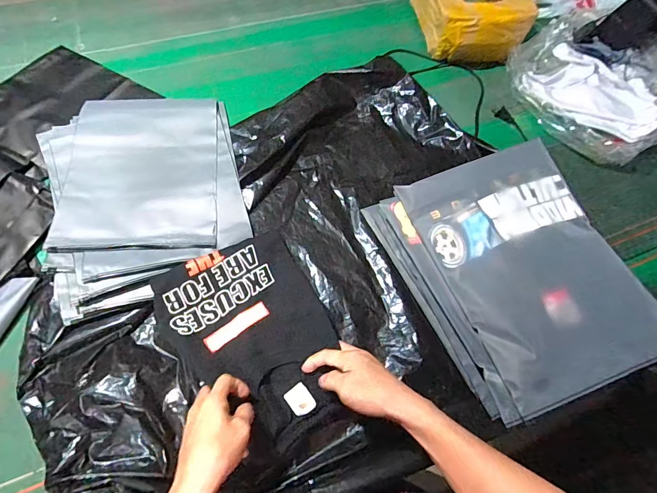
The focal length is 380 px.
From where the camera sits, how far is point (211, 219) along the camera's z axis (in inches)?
25.05

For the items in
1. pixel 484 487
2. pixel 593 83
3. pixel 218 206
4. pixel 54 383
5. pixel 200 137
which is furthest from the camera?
pixel 593 83

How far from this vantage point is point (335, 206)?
27.46 inches

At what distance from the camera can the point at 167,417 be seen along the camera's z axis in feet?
1.695

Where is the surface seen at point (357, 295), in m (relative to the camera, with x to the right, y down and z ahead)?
(0.045, 0.077, 0.630)

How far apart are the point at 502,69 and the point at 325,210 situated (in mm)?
579

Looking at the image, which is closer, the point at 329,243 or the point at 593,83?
the point at 329,243

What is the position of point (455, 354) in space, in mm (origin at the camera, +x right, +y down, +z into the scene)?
(186, 158, 596)

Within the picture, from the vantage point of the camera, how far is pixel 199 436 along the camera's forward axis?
40.9 cm

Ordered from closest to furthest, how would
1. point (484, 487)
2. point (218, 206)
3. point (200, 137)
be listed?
point (484, 487) < point (218, 206) < point (200, 137)

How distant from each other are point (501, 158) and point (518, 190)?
53mm

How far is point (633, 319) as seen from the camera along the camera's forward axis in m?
0.531

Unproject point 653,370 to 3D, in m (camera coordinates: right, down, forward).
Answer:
(1.346, 0.511, 1.744)

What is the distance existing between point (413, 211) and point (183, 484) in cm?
43.9

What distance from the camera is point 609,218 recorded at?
33.33 inches

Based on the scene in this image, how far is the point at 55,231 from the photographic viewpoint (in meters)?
0.578

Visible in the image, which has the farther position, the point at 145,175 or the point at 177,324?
the point at 145,175

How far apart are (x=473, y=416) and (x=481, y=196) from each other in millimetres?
320

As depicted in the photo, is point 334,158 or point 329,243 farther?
point 334,158

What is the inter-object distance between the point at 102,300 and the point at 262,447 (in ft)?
1.004

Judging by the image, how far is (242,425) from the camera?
1.413 ft

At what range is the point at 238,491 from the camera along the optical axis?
19.95 inches

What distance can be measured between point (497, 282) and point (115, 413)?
532 millimetres
